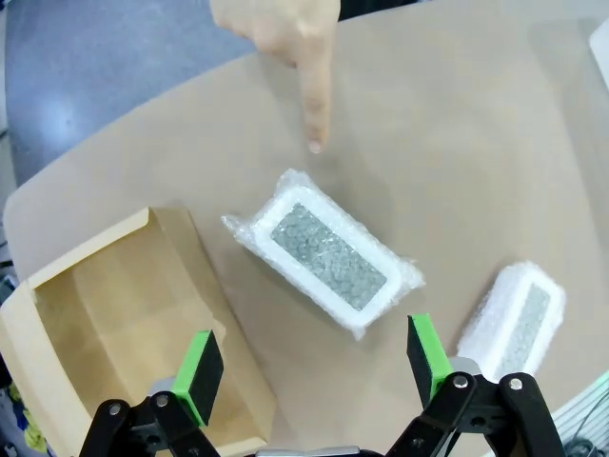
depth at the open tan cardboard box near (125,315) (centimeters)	36.4
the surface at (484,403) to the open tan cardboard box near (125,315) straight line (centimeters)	38.8
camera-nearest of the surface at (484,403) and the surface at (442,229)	surface at (484,403)
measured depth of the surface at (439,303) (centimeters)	36.3
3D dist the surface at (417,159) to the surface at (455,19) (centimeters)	19.9
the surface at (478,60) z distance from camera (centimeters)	34.9
